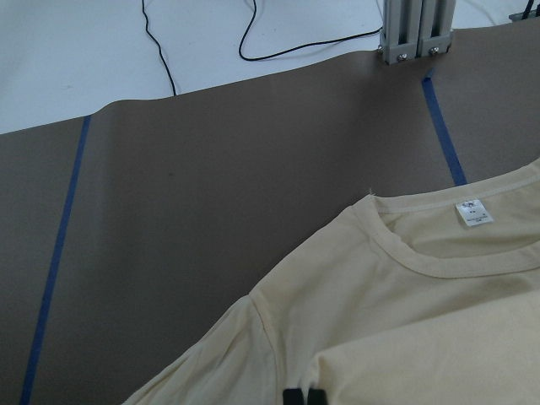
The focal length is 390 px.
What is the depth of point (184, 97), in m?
0.47
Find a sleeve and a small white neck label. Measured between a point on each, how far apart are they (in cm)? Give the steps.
Sleeve: at (228, 369), depth ≈ 30.8 cm
Small white neck label: at (473, 211), depth ≈ 32.5 cm
Offset in the image plane ≈ 23.8 cm
Depth offset = 32.5 - 30.8 = 1.7 cm
Straight-line distance = sqrt(offset in the image plane^2 + depth offset^2) = sqrt(23.8^2 + 1.7^2) = 23.9 cm
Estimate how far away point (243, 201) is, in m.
0.38
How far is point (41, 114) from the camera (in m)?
0.69
